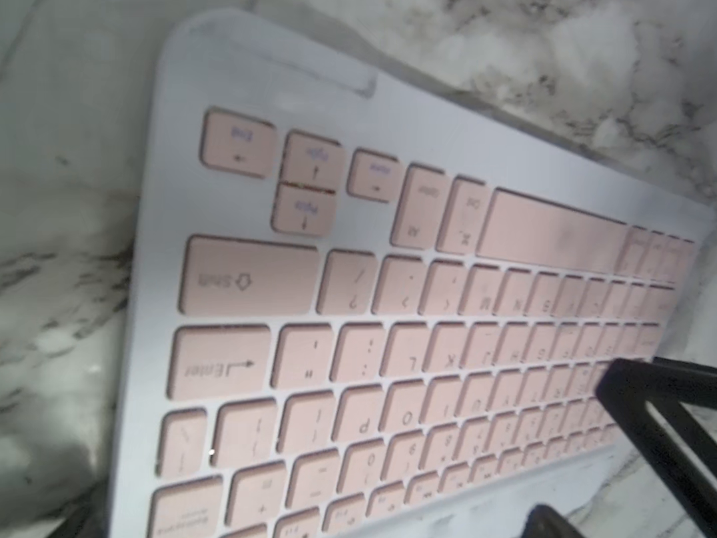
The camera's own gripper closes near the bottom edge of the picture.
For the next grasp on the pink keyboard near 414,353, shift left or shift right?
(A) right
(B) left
A
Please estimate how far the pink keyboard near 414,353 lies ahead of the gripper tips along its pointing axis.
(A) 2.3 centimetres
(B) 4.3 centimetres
B
